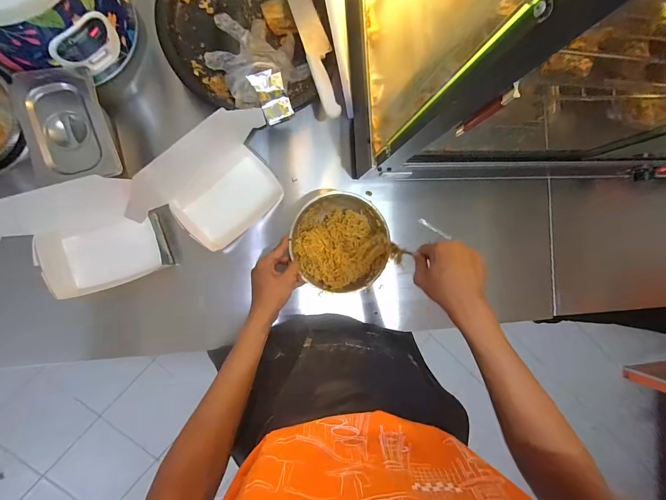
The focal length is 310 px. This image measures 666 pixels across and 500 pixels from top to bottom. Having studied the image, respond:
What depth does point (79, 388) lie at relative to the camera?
5.193 ft

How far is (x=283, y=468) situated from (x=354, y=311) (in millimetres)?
983

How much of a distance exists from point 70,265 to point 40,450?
142.9 centimetres

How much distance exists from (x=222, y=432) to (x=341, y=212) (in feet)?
1.40

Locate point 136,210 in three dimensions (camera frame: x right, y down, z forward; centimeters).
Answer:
(-32.0, -6.5, 50.4)

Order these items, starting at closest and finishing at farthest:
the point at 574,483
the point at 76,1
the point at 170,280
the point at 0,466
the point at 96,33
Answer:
the point at 574,483
the point at 76,1
the point at 96,33
the point at 0,466
the point at 170,280

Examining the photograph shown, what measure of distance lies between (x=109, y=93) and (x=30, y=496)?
69.90 inches

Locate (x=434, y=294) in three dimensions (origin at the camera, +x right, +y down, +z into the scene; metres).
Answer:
(0.142, 0.062, 0.432)

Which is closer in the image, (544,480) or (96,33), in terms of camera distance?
(544,480)

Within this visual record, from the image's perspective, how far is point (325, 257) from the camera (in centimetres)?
60.4

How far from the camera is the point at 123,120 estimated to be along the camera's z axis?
0.64 m

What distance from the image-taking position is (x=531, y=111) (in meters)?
0.57

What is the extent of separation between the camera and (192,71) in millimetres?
578

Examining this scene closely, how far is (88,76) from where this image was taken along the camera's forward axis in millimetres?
498

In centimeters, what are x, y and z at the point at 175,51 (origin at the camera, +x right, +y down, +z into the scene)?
(-28.7, -36.0, 56.2)

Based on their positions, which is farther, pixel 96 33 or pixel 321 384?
pixel 96 33

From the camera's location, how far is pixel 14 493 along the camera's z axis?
1.32 meters

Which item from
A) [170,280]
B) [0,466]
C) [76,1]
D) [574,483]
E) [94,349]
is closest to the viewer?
[574,483]

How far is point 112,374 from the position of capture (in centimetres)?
169.3

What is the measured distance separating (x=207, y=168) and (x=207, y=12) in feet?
1.04

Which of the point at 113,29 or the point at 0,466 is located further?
the point at 0,466

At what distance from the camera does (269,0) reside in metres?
0.62

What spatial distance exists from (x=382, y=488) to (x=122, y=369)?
1.96 metres
